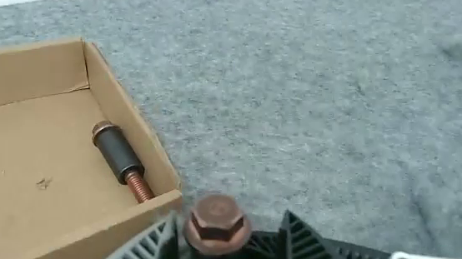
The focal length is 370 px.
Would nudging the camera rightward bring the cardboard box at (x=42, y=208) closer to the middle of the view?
no
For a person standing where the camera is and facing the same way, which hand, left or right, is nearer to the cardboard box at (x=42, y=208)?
left
